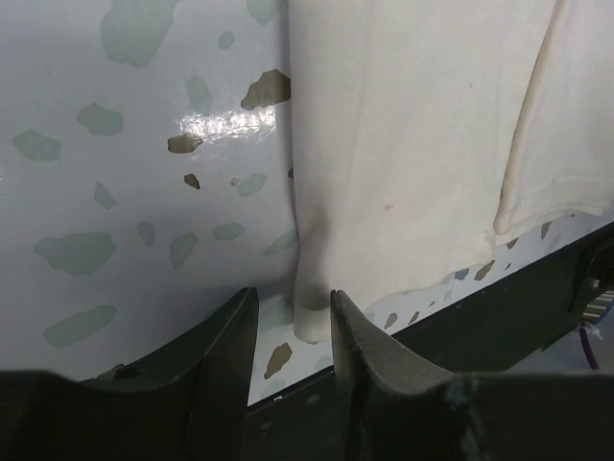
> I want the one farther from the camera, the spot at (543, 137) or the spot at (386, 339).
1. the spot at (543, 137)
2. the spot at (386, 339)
1
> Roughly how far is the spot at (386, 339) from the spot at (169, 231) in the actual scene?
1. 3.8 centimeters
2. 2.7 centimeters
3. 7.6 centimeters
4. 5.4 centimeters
3
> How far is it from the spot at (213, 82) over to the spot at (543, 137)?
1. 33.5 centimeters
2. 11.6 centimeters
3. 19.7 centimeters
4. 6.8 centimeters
3
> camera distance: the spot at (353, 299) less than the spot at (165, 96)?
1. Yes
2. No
2
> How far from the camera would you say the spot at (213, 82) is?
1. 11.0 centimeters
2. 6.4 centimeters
1
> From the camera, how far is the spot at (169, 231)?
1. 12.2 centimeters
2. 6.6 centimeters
1
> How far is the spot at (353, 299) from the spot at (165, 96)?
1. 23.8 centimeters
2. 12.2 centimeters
2
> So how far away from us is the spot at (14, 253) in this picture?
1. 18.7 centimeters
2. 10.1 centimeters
2
